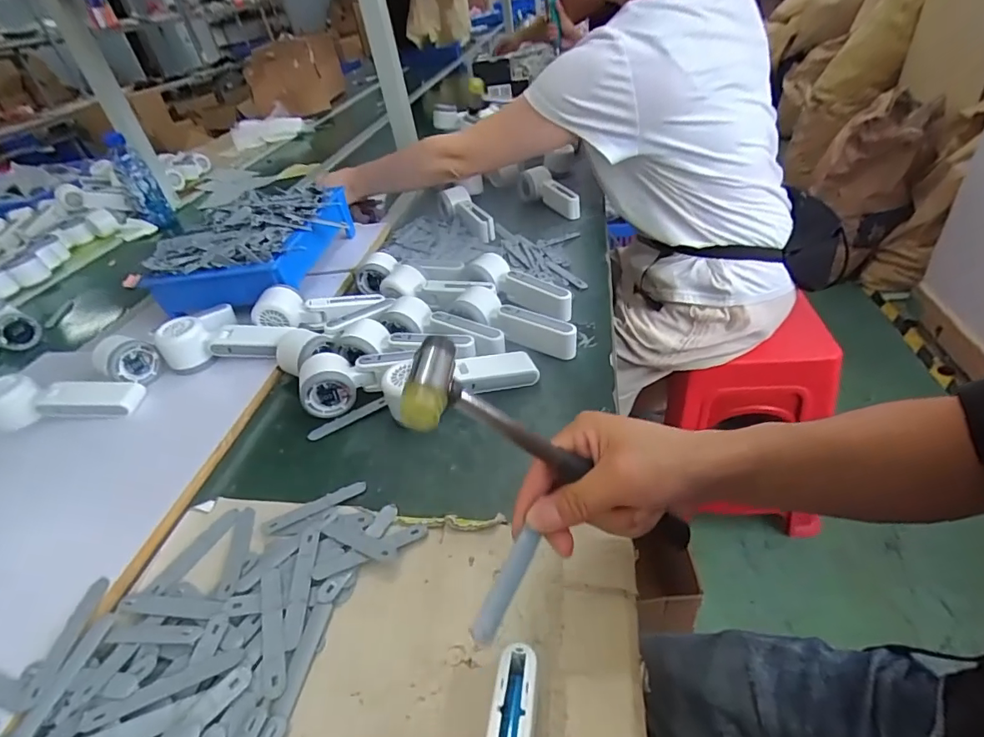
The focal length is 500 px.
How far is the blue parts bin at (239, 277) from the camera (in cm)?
80.8
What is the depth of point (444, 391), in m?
0.307
